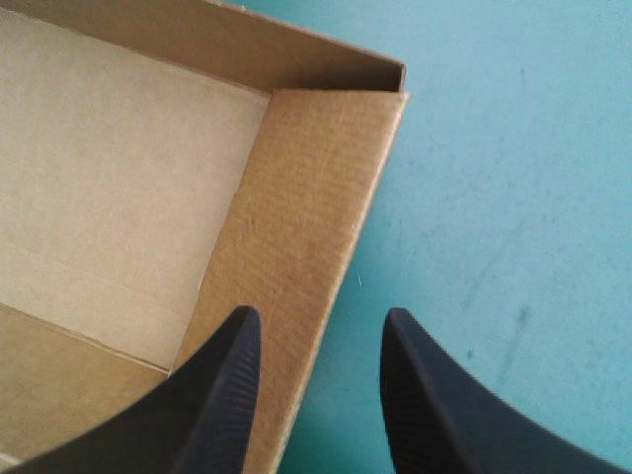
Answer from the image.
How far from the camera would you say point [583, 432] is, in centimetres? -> 27.2 centimetres
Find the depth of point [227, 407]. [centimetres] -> 8.6 centimetres
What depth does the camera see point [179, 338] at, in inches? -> 11.4 inches
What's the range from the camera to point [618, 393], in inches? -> 10.7 inches
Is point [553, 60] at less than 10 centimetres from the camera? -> no
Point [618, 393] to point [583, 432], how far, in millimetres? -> 29 millimetres
